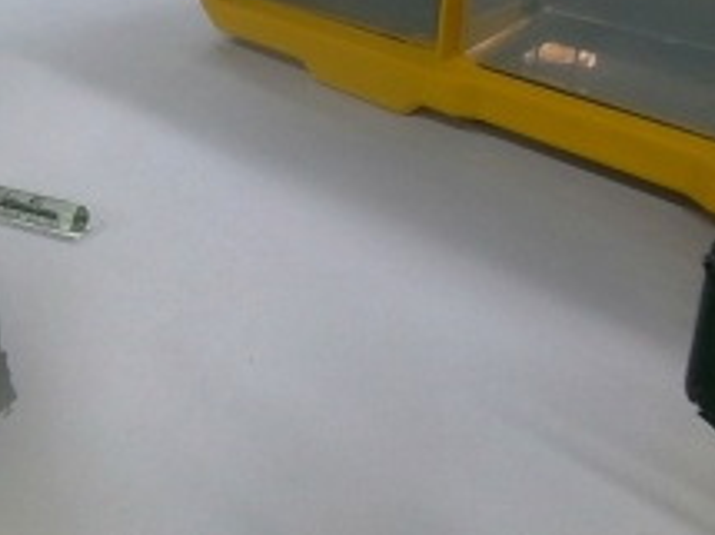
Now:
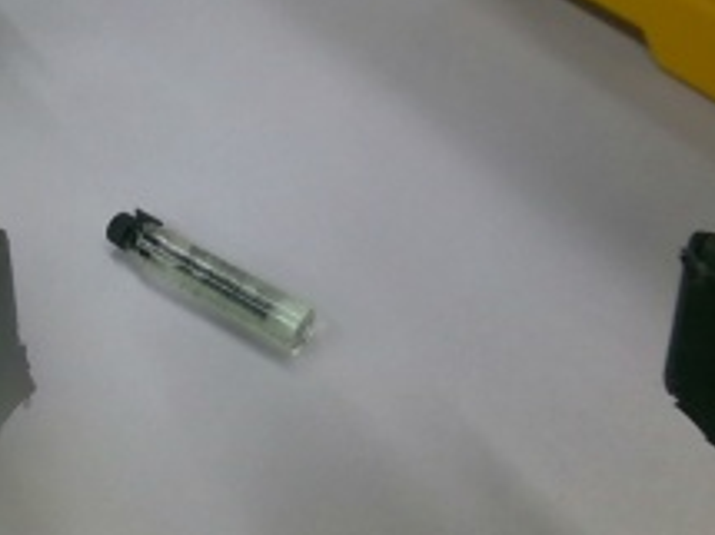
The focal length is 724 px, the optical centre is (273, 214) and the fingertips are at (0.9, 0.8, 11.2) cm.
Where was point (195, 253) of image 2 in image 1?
[11, 193]
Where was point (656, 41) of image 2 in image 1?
[311, 65]
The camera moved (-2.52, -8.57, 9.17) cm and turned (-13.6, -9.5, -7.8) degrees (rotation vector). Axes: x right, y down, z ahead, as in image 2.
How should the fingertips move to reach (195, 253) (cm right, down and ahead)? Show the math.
In image 1: (11, 193)
Lens distortion: small
With the camera's turn undone = (11, 193) rotated by (13.6, 9.5, 7.8) degrees = (150, -6)
Parallax in y = -6 - 253 = -259 px
Pixels from centre = -6 - 214 = -220 px
Depth = (focal length * move down - pixels from centre * move ahead) / parallax = (724 * (-8.57) - (-220) * 9.17) / (-259) = (-6204.68 - (-2017.4)) / (-259) = -4187.28 / (-259) = 16.2 cm
Right of the camera = (x - centre x) * depth / focal length = (195 - 273) * 16.2 / 724 = -1.7 cm
Down from the camera = (y - centre y) * depth / focal length = (253 - 214) * 16.2 / 724 = 0.9 cm
From the fingertips = (right, down, depth) - fingertips = (-1.7, 0.9, 16.2) - (0.9, 0.8, 11.2) = (-2.6, 0.1, 5.0) cm
Would closing now pinch that exact spot? no
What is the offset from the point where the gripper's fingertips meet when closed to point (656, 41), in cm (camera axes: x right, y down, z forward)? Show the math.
In image 1: (311, 65)
Lens distortion: small
With the camera's turn undone = (311, 65) rotated by (13.6, 9.5, 7.8) degrees = (477, -117)
Parallax in x = 477 - 656 = -179 px
Pixels from centre = 477 - 273 = 204 px
Depth = (focal length * move right - pixels from centre * move ahead) / parallax = (724 * (-2.52) - 204 * 9.17) / (-179) = (-1824.48 - 1870.68) / (-179) = -3695.16 / (-179) = 20.6 cm
Right of the camera = (x - centre x) * depth / focal length = (656 - 273) * 20.6 / 724 = 10.9 cm
Down from the camera = (y - centre y) * depth / focal length = (41 - 214) * 20.6 / 724 = -4.9 cm
From the fingertips = (right, down, depth) - fingertips = (10.9, -4.9, 20.6) - (0.9, 0.8, 11.2) = (10.0, -5.7, 9.4) cm
Would closing now pinch that exact spot? no
